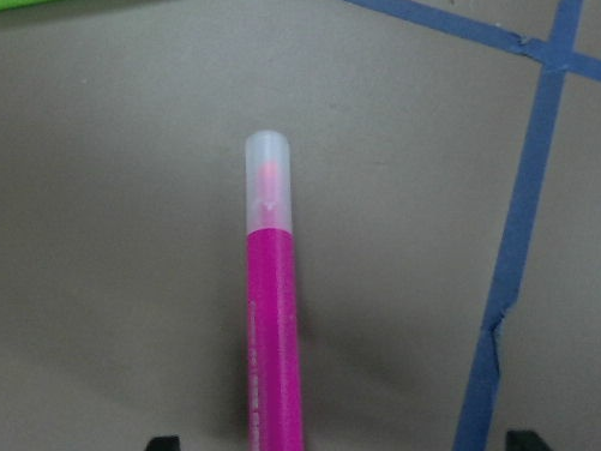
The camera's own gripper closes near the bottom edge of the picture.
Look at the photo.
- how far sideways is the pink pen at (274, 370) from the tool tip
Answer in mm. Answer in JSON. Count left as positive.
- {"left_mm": 19}
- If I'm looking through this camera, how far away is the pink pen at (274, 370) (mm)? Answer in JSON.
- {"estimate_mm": 170}
